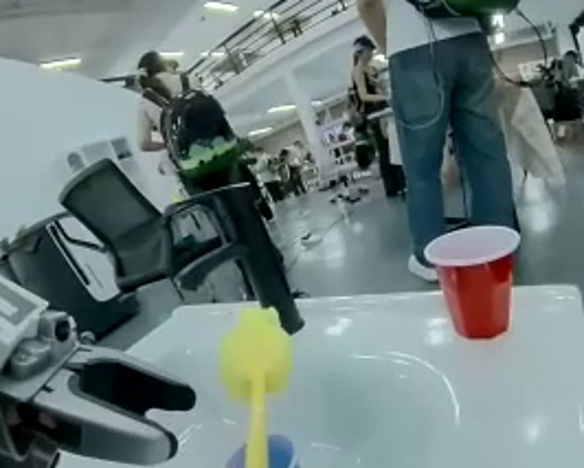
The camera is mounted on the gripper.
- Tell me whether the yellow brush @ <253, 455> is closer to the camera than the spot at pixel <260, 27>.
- yes
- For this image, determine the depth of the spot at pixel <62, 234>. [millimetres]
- 2306mm
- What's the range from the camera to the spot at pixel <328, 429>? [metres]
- 0.235m
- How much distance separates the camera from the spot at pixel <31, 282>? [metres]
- 2.152m
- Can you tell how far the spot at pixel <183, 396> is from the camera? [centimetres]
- 24.2cm
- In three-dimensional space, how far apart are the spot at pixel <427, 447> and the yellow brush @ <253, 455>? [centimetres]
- 14.7cm
